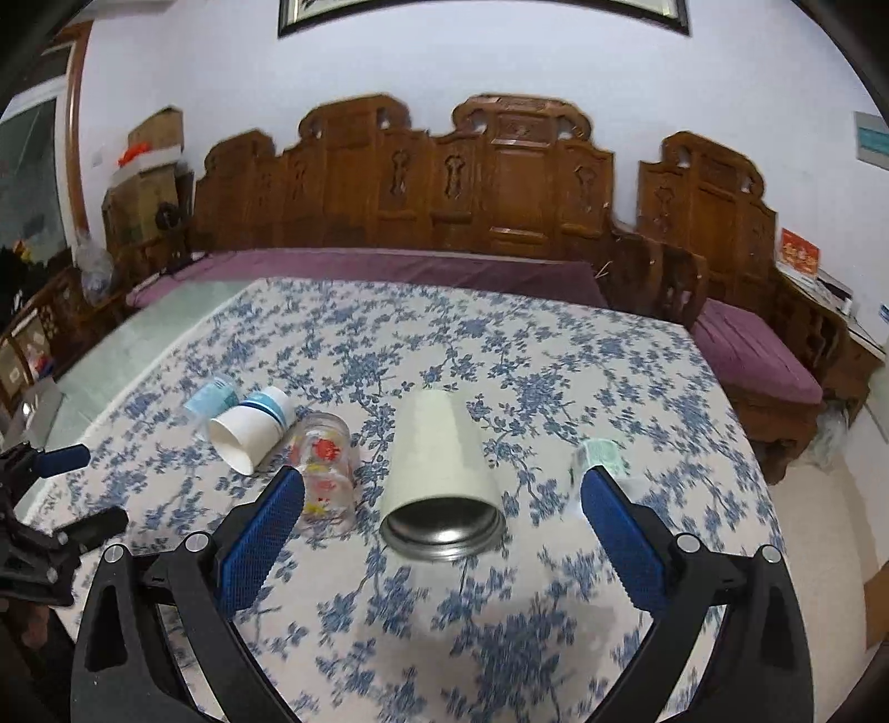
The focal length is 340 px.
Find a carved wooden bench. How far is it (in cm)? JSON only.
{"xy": [500, 195], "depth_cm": 112.9}
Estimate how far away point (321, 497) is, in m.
0.293
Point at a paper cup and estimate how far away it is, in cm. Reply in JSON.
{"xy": [249, 432], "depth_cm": 28.9}
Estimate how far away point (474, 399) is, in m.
0.409
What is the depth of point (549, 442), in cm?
35.2
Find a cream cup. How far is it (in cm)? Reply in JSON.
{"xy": [440, 473], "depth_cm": 21.9}
